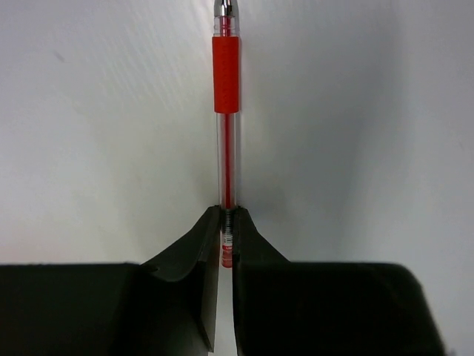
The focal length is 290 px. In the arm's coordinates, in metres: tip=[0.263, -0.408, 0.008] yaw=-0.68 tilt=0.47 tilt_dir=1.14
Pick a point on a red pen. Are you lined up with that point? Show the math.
Red pen: pixel (226, 41)
Where the gripper would land: (226, 214)
Gap right in the image ≈ 0.003 m
Gap up in the image ≈ 0.080 m
Image right, in the arm's axes = (cos(yaw), sin(yaw)) = (cos(-0.68), sin(-0.68)) = (0.778, -0.629)
Image up, in the arm's axes = (-sin(yaw), cos(yaw)) = (0.629, 0.778)
Move = gap right · image right + gap up · image up = 0.003 · (0.778, -0.629) + 0.080 · (0.629, 0.778) = (0.053, 0.060) m
Goal = tip + move = (0.263, -0.408) + (0.053, 0.060) = (0.316, -0.348) m
Length of the move = √(0.053² + 0.060²) = 0.080 m
Lined up (within 0.02 m)? 0.080 ≥ 0.02, so no
